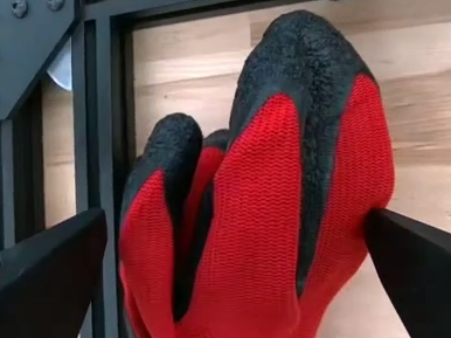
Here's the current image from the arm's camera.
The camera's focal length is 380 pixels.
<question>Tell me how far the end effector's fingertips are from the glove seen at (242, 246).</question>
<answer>2.1 centimeters</answer>
